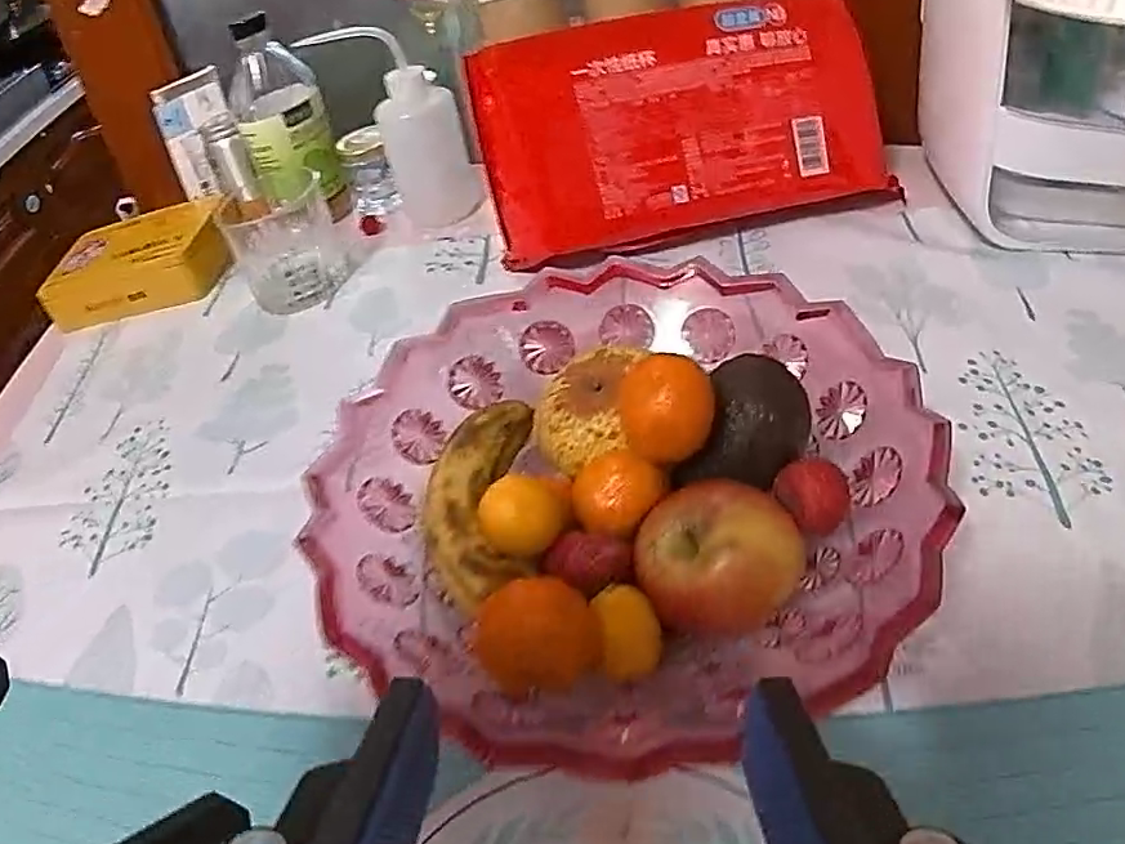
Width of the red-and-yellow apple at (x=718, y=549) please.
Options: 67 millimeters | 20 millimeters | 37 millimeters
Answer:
67 millimeters
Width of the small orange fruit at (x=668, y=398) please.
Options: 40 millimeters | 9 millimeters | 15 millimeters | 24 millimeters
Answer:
40 millimeters
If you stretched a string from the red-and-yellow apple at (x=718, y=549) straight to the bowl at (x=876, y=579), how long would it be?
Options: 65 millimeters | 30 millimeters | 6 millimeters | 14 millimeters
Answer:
65 millimeters
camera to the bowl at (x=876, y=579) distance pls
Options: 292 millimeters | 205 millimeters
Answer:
292 millimeters
